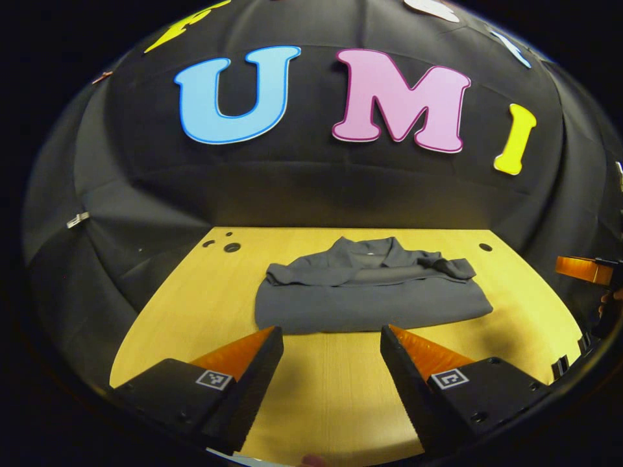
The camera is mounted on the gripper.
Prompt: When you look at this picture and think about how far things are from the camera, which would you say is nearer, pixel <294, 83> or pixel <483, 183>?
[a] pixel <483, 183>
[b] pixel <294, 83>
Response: [b] pixel <294, 83>

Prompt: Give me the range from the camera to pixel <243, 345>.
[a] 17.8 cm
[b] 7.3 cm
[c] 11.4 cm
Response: [c] 11.4 cm

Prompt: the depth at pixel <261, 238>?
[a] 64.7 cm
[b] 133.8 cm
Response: [a] 64.7 cm

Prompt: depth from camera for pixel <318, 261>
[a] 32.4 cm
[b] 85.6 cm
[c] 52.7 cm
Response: [c] 52.7 cm

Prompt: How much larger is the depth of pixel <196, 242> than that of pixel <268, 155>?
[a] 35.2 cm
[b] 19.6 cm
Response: [b] 19.6 cm

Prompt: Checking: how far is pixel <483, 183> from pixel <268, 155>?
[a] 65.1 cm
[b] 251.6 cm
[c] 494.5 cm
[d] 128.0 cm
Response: [a] 65.1 cm

